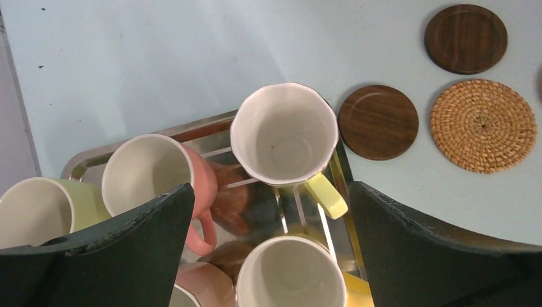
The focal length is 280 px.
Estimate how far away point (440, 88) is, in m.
0.319
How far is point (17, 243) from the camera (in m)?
0.251
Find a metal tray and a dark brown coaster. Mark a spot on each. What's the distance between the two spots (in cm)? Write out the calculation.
Metal tray: at (192, 130), depth ≈ 33.7 cm
Dark brown coaster: at (378, 121), depth ≈ 31.6 cm
Offset across the image ≈ 22.1 cm
Depth offset = 33.7 - 31.6 = 2.1 cm
Distance = √(offset across the image² + depth offset²) = √(22.1² + 2.1²) = 22.2 cm
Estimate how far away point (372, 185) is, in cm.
30.7
